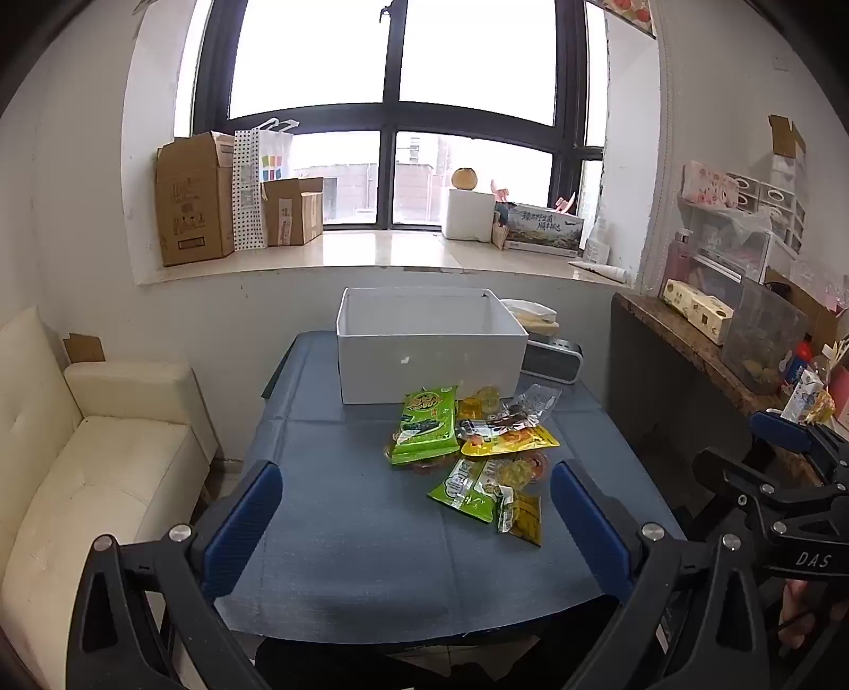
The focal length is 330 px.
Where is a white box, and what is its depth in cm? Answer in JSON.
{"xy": [405, 341], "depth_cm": 44.9}
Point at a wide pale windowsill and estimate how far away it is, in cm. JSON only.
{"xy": [414, 250], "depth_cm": 86.3}
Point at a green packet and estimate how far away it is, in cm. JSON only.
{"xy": [470, 490], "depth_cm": 35.4}
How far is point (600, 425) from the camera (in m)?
0.47
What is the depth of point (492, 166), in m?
1.09
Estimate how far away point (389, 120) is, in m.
0.94
